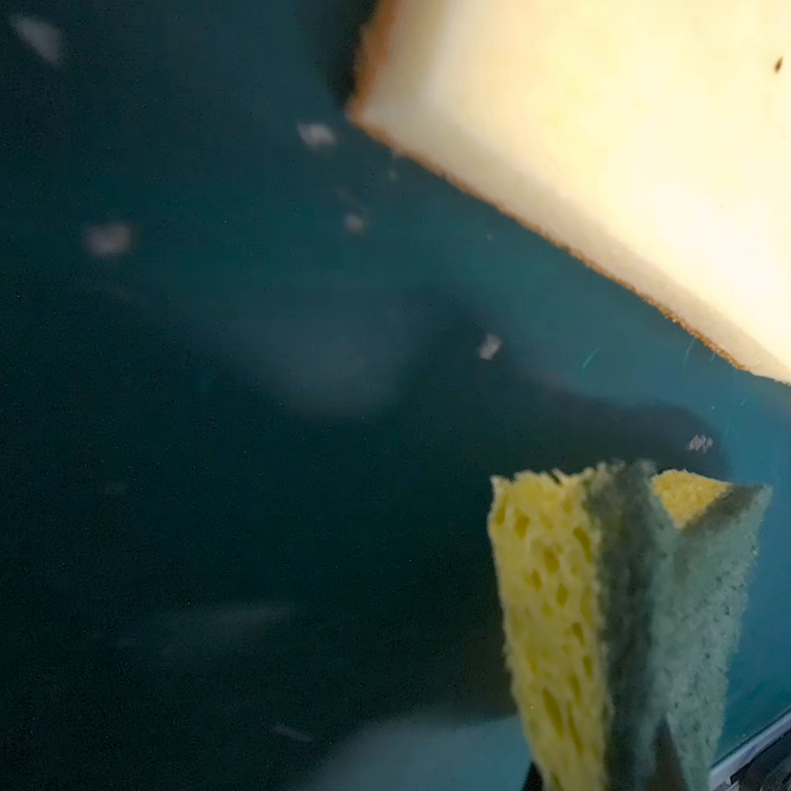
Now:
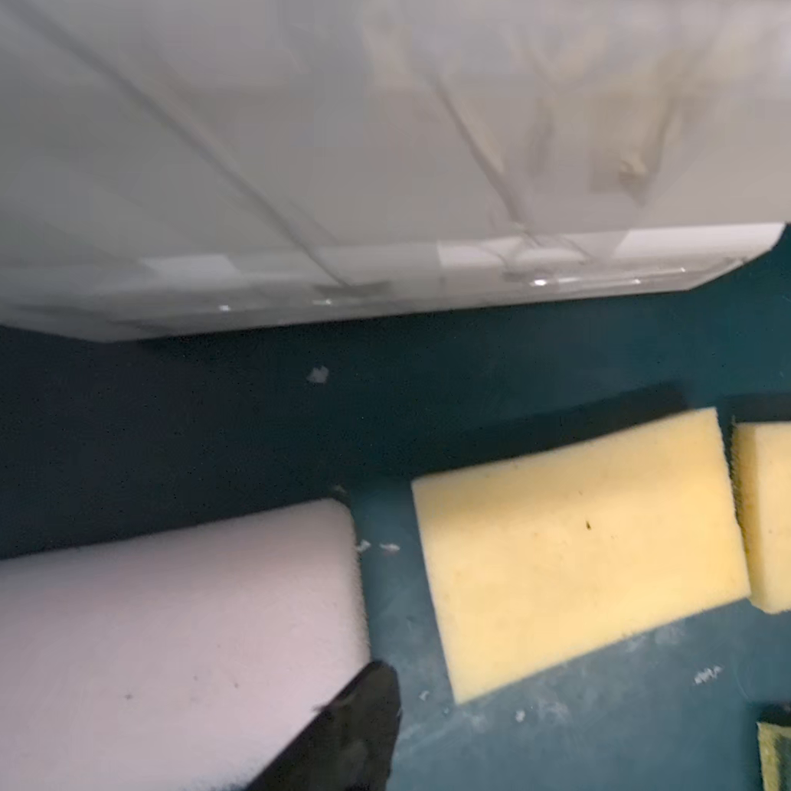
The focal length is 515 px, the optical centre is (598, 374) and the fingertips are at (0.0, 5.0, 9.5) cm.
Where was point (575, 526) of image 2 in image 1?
[765, 47]
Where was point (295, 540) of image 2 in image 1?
out of view
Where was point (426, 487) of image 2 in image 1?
out of view
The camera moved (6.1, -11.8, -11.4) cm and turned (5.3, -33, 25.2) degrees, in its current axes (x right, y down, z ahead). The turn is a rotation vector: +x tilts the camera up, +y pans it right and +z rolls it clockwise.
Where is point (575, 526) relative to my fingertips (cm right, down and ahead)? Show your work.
In image 1: (765, 47)
Lens distortion: small
Corrected for the turn = (765, 47) rotated by (-5.3, 33, -25.2) degrees = (950, -106)
Shift in y = -106 - 526 = -632 px
Pixels from centre = -106 - 374 = -480 px
Depth = (focal length * move down - pixels from centre * move ahead) / shift = (515 * (-11.8) - (-480) * (-11.4)) / (-632) = (-6077 - 5472) / (-632) = -11549 / (-632) = 18.3 cm
Right of the camera: about -0.8 cm
Down from the camera: about 5.1 cm
Offset = (right, down, depth) - fingertips = (-0.8, 5.1, 18.3) - (0.0, 5.0, 9.5) = (-0.8, 0.1, 8.8) cm
Between the fingers? no
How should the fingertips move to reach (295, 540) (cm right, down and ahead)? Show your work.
In image 1: out of view, so can't triangulate
Depth by eye: about 15.5 cm
Right of the camera: about -9.1 cm
Down from the camera: about 4.6 cm
Offset = (right, down, depth) - fingertips = (-9.1, 4.6, 15.5) - (0.0, 5.0, 9.5) = (-9.1, -0.4, 6.0) cm
Between the fingers? no
